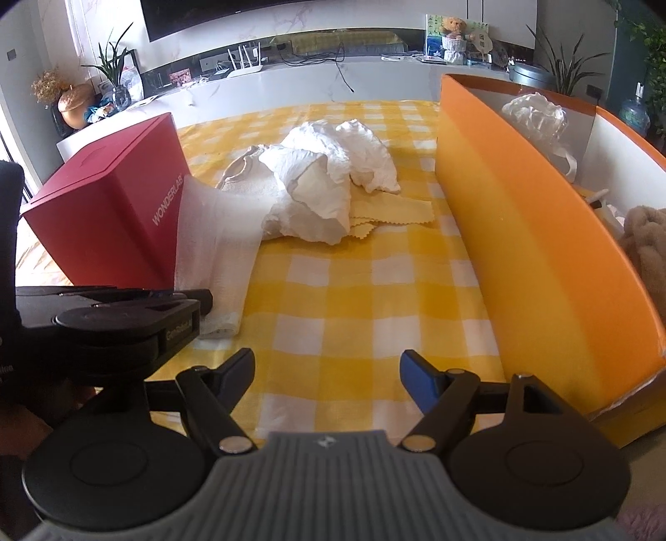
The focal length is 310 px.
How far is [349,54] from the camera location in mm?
1483

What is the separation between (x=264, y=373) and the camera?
0.19 meters

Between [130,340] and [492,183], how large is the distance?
212mm

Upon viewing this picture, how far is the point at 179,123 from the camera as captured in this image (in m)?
1.59

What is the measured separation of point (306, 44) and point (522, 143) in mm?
1883

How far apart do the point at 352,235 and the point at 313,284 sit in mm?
58

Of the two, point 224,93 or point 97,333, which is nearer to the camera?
point 97,333

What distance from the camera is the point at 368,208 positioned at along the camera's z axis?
278 mm

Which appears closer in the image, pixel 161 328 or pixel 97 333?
pixel 97 333

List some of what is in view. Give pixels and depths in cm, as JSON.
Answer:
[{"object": "white cloth", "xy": [535, 114], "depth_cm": 20.7}, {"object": "yellow checked cloth", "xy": [354, 300], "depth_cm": 21.8}, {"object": "open orange box", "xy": [520, 232], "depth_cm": 14.8}]

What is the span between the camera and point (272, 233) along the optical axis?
25.6cm

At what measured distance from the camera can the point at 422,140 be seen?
376 millimetres

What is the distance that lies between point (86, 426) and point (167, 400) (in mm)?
32

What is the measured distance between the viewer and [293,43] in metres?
1.44

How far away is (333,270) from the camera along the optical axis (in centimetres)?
23.7

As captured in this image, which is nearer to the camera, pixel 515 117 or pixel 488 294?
pixel 488 294

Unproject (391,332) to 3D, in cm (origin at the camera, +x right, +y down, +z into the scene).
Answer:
(4.1, 3.2, 19.8)

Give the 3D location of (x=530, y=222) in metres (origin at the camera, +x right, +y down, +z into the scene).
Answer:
(0.105, -0.031, 0.136)
